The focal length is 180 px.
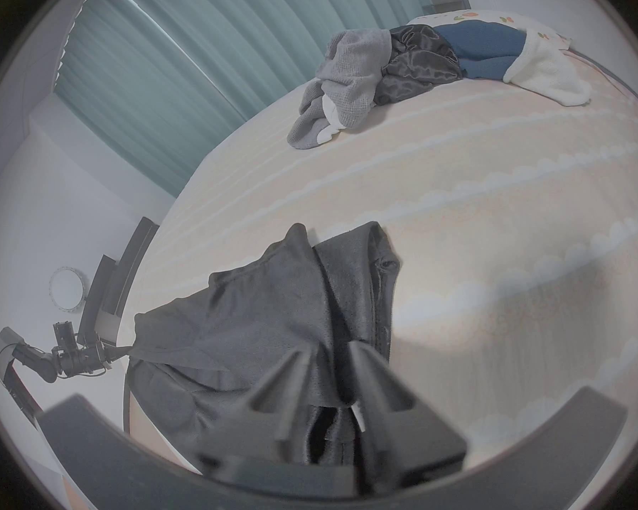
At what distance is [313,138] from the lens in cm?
25.9

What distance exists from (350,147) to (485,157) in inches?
6.11

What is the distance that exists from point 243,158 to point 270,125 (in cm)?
17.6

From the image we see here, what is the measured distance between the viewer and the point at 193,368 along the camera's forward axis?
203mm

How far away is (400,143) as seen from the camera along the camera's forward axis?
0.564 ft

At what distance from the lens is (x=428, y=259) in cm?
11.0

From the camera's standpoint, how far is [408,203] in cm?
13.6

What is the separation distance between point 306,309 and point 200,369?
18.9 cm

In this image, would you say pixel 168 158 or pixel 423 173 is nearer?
pixel 423 173

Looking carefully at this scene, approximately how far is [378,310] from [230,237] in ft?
0.80

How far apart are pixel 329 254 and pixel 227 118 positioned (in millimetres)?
1825

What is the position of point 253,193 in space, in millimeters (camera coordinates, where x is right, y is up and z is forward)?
(-114, 106, 301)

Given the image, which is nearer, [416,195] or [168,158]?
[416,195]

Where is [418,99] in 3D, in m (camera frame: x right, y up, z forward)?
(0.145, 0.230, 0.198)

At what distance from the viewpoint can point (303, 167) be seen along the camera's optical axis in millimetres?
250

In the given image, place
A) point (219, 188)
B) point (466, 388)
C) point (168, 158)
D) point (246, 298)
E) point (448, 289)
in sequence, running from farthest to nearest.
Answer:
point (168, 158) → point (219, 188) → point (246, 298) → point (448, 289) → point (466, 388)

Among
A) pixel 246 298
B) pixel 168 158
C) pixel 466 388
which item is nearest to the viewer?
pixel 466 388

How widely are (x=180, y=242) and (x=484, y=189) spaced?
0.63 metres

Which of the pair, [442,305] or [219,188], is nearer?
[442,305]

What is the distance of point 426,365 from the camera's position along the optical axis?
8.4 centimetres

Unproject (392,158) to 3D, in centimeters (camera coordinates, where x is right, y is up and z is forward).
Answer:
(7.6, 9.9, 16.7)

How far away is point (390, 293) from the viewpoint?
0.364ft

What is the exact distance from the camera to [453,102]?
0.16 m
